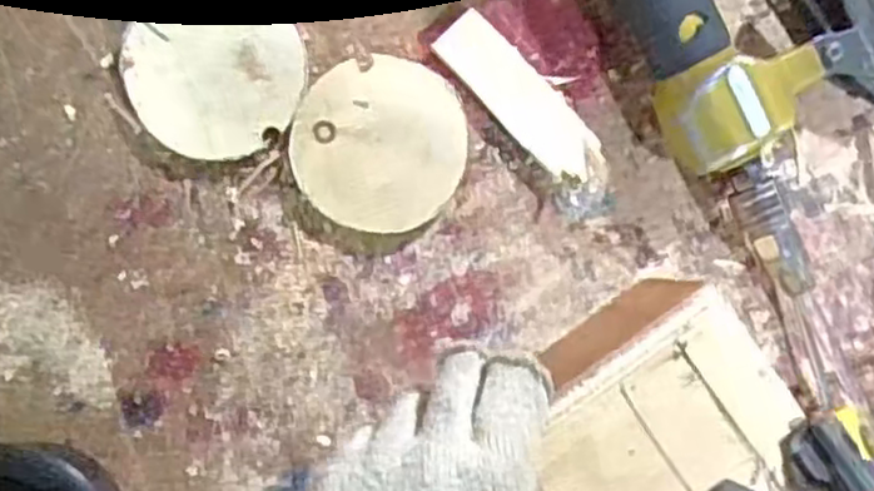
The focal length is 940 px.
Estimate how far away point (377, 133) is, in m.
0.437
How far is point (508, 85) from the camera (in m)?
0.438
